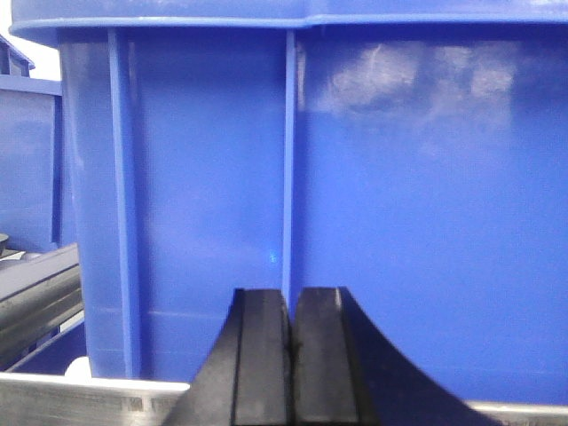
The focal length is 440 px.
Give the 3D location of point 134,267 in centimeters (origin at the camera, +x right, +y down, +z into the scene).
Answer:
(-6.7, 3.1, 19.8)

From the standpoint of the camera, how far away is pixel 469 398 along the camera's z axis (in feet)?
0.68

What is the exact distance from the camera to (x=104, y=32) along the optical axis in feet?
0.58

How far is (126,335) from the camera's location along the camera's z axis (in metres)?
0.20

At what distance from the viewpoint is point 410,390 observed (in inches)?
2.80

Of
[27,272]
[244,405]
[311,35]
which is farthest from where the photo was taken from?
[27,272]

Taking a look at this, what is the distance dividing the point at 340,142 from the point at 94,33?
0.11 meters

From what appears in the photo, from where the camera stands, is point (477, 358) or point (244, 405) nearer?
point (244, 405)

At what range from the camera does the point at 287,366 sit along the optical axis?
0.08 metres

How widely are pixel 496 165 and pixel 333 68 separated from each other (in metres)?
0.08

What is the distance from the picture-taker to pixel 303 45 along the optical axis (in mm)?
172

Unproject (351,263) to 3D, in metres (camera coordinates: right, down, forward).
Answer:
(0.030, 0.028, 0.194)

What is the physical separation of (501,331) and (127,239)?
0.559ft

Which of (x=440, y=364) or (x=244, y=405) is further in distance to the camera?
(x=440, y=364)

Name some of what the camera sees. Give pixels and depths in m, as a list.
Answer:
- bin [355, 177]: 0.185 m

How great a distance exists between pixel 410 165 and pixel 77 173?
0.468 feet

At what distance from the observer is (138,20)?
0.539 ft

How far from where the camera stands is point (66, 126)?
0.19 metres
